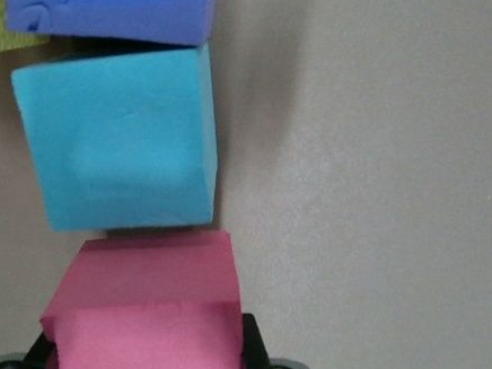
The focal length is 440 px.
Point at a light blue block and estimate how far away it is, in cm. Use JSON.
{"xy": [120, 125], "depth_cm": 14.2}
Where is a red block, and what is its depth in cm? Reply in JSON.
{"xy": [142, 317], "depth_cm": 12.5}
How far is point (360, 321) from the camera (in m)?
0.23
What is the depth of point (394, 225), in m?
0.21
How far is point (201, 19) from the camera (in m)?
0.13
